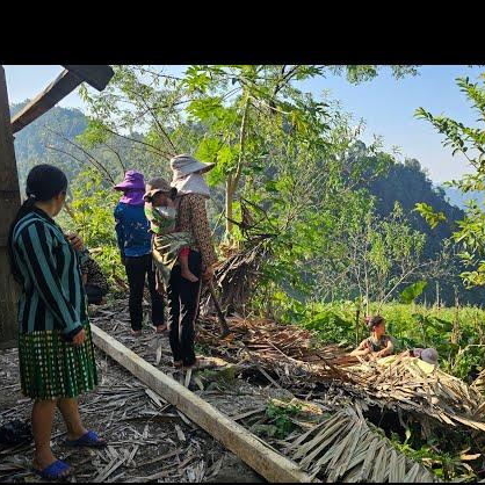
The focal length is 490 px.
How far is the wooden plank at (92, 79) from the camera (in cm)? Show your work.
Endpoints: (65, 66), (105, 88)
Real span ≈ 21.8 cm
Span in pixels = √((105 - 65)² + (88 - 66)²) = 46 px
Depth = focal length × real span / span in pixels = 490 × 21.8 / 46 = 232.2 cm
